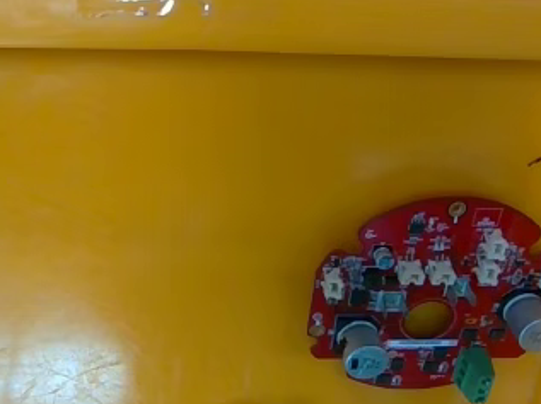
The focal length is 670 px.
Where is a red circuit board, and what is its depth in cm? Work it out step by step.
Position in the image: (458, 230)
Endpoints: (312, 337), (532, 254)
Span in the image = sqrt((532 - 312)**2 + (337 - 254)**2) = 235 px
Actual span ~ 8.5 cm
Depth = focal length * actual span / span in the image = 670 * 8.5 / 235 = 24.2 cm
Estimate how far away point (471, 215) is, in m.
0.233
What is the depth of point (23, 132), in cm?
23.3
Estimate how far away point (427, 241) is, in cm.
23.6
